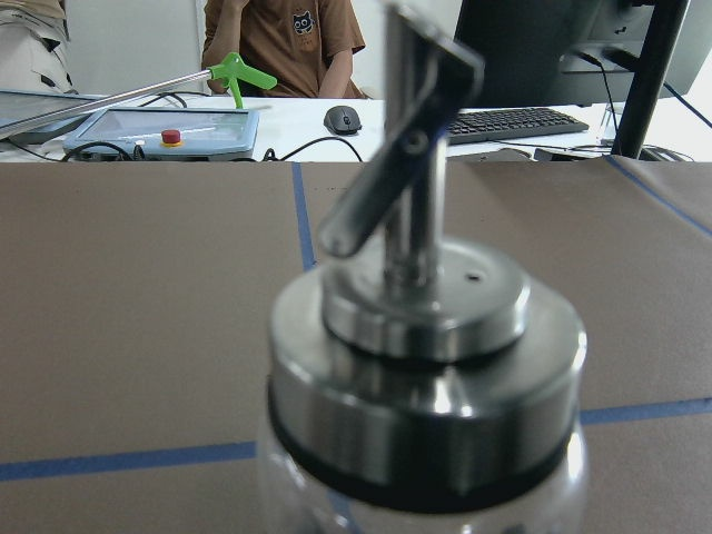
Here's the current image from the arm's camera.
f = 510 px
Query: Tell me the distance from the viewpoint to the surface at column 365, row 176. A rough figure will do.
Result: 15 centimeters
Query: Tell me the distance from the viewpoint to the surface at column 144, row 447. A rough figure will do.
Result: 26 centimeters
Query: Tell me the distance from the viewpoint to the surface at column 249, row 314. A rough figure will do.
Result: 36 centimeters
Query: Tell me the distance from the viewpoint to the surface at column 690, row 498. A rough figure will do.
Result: 25 centimeters
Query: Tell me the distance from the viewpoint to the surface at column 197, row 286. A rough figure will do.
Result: 38 centimeters
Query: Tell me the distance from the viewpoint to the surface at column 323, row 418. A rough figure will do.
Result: 16 centimeters
